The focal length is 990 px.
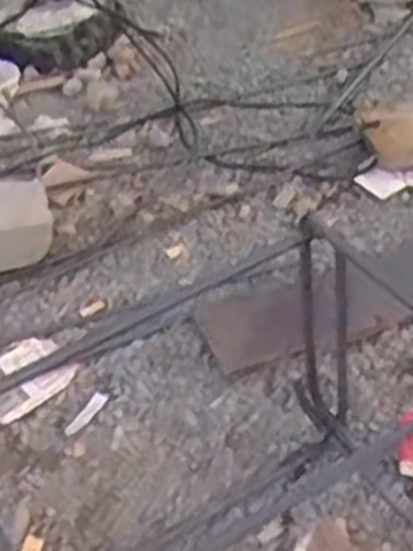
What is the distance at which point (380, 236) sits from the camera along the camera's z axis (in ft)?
3.828

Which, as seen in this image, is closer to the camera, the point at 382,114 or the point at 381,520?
the point at 381,520

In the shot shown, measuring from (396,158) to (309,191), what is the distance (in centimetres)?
12.4

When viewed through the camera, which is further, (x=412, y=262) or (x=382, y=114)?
(x=382, y=114)

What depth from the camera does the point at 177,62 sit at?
4.664 feet

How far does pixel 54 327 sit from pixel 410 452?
405 mm

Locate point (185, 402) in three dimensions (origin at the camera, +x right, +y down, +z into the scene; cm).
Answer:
(-2.0, 12.7, 100.6)

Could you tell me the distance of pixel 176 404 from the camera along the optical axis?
100.6 cm

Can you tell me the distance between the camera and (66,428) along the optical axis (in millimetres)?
996

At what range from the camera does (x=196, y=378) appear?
3.367 ft

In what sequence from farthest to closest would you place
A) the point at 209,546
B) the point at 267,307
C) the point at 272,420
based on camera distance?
the point at 267,307 → the point at 272,420 → the point at 209,546

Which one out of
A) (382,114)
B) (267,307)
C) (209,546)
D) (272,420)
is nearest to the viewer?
(209,546)

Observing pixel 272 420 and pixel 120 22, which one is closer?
pixel 272 420

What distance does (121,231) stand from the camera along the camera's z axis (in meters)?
1.194

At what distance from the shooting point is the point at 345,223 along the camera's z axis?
3.917 feet

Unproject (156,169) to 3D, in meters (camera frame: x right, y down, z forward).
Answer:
(-0.065, -0.137, 1.285)

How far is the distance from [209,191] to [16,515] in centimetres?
48.7

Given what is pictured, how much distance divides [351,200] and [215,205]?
0.558 ft

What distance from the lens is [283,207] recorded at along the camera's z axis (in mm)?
1214

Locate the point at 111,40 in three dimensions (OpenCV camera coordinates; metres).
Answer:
(-0.134, -0.333, 1.405)

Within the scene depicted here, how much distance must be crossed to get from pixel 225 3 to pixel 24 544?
962 mm

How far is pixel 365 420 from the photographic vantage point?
3.237 feet

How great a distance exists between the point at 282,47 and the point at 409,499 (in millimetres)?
784
